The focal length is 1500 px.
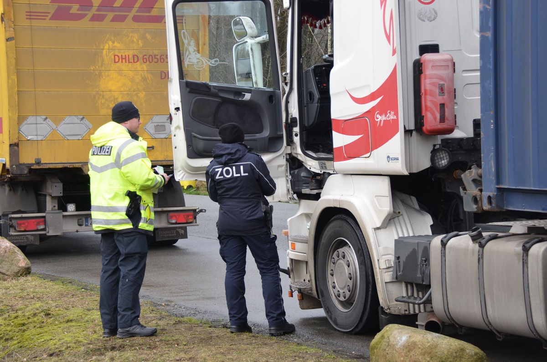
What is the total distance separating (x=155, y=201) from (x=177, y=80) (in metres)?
10.5

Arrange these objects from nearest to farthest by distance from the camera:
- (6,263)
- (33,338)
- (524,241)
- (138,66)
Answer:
(524,241), (33,338), (6,263), (138,66)

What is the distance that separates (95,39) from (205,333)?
10230mm

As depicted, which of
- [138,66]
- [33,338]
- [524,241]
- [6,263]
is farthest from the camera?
[138,66]

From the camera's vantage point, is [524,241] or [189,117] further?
[189,117]

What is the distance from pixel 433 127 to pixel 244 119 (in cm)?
359

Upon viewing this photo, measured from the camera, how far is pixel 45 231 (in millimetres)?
21594

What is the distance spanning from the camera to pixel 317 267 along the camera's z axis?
1198 centimetres

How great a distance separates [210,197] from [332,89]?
1435mm

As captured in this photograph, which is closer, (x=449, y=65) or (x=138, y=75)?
(x=449, y=65)

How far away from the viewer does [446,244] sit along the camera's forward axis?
29.5 feet

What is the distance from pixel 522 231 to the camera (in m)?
8.27

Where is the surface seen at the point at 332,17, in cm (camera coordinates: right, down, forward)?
(45, -122, 1128)

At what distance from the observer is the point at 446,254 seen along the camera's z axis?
8937 mm

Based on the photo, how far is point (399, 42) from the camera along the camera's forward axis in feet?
32.1

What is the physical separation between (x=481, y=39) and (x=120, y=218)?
3.75 meters

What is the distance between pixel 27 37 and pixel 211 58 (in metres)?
8.18

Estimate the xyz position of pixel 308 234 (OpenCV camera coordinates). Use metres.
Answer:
(0.29, 0.44, 12.37)

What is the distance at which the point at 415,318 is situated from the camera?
10.7 m

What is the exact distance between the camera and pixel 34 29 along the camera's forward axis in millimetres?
20328

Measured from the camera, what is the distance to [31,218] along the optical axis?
21.5m

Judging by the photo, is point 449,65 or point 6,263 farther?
point 6,263

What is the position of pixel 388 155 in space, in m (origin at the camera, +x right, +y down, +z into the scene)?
(0.76, -0.17, 9.95)
